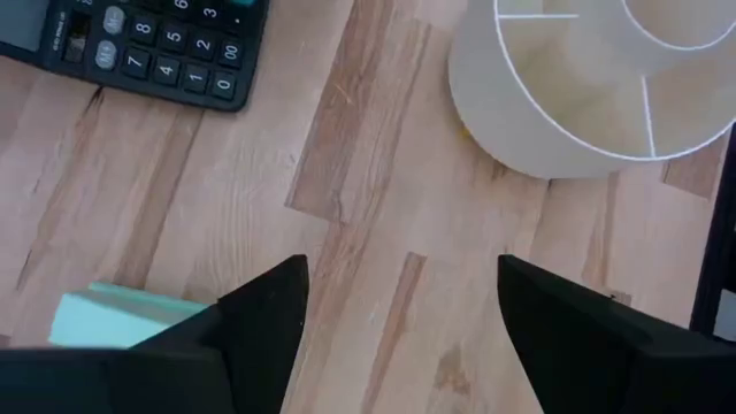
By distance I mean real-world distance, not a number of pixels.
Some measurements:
[request] Determine the distance from pixel (x=84, y=274) to pixel (x=426, y=342). A rough figure will do. Tell me briefly.
[reply] Around 23 cm.
[request] Let me check the distance from pixel (x=313, y=336) to pixel (x=400, y=337). A rough figure will do. Tell me briefly.
[reply] I'd say 6 cm.
[request] Check whether the distance from the camera to pixel (x=209, y=194) exceeds 12 cm. True or false?
[reply] True
[request] If you stretched a string from pixel (x=209, y=194) straight to pixel (x=260, y=125), how long would it be? A rough figure will do. Tell me briefly.
[reply] Best guess: 6 cm.
[request] Pixel (x=313, y=336) — depth? A rough figure will do. Tell me briefly.
[reply] It's 25 cm away.
[request] I'd like the distance from the camera to pixel (x=260, y=125). A rough figure will do. Tell me briefly.
[reply] Pixel (x=260, y=125) sits about 25 cm away.
[request] What is the depth value of pixel (x=426, y=342)? A rough figure will do. Tell me briefly.
[reply] Looks like 26 cm.
[request] Can you tell me which is farther away, pixel (x=603, y=119) or pixel (x=400, y=337)? Tell me briefly.
[reply] Pixel (x=400, y=337) is more distant.
